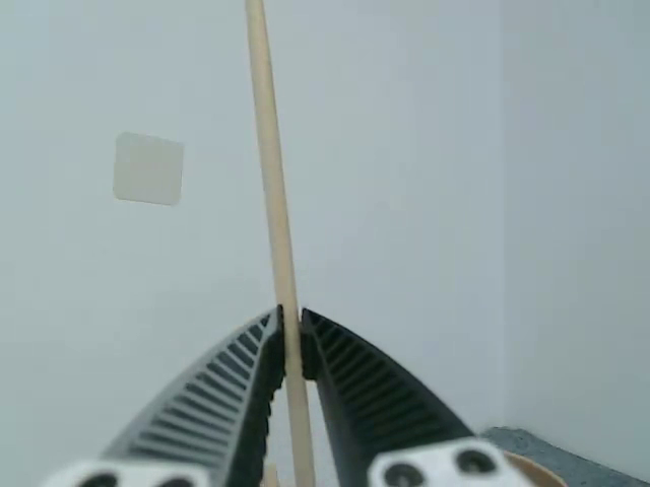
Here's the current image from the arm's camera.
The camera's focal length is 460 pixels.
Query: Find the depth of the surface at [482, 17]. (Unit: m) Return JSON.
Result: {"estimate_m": 0.652}
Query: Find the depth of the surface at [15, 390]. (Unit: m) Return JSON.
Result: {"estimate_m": 0.340}
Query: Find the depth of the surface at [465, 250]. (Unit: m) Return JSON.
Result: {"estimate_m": 0.651}
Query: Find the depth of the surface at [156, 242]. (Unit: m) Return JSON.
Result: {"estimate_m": 0.399}
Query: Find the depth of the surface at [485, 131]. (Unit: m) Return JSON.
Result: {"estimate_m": 0.668}
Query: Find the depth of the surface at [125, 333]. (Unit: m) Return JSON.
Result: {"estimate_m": 0.386}
